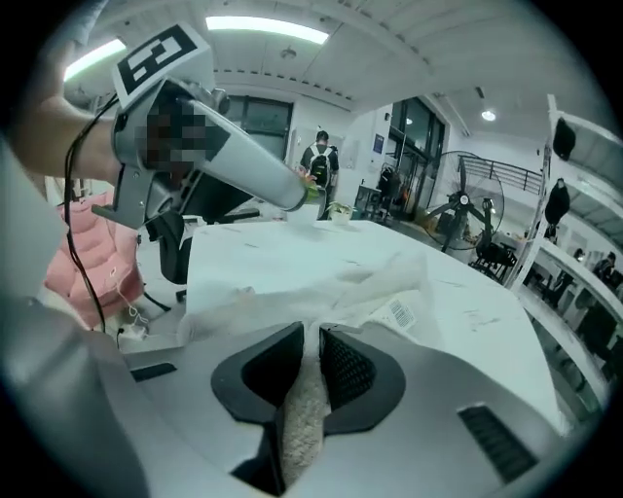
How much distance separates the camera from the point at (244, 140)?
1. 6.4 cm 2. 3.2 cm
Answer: 1
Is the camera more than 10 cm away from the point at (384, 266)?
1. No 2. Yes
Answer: 2
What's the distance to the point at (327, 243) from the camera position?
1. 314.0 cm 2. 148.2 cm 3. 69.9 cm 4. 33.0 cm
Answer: 4
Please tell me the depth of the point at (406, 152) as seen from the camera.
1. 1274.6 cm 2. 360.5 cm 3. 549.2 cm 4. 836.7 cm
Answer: 2
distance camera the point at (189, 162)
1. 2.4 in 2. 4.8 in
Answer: 1
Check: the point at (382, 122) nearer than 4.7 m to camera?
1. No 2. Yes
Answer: 2
